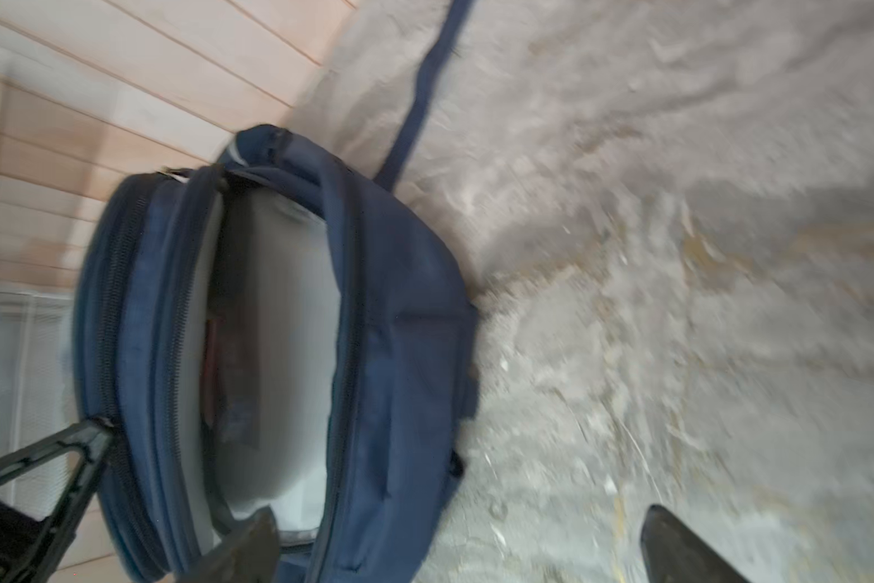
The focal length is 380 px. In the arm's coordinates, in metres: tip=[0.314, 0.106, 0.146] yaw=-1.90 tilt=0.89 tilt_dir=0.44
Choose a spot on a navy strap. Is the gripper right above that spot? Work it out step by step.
Navy strap: pixel (438, 55)
Going straight down, the gripper lands at: (621, 442)
Error right in the image ≈ -0.122 m
Error up in the image ≈ 0.267 m
Image right, in the arm's axes = (cos(yaw), sin(yaw)) = (cos(-1.90), sin(-1.90)) = (-0.323, -0.946)
Image up, in the arm's axes = (-sin(yaw), cos(yaw)) = (0.946, -0.323)
Move = error right * image right + error up * image up = -0.122 * (-0.323, -0.946) + 0.267 * (0.946, -0.323) = (0.292, 0.029) m
Goal = tip + move = (0.314, 0.106) + (0.292, 0.029) = (0.606, 0.135) m
Length of the move = sqrt(0.292^2 + 0.029^2) = 0.293 m
Lined up (within 0.02 m)? 0.293 >= 0.02, so no
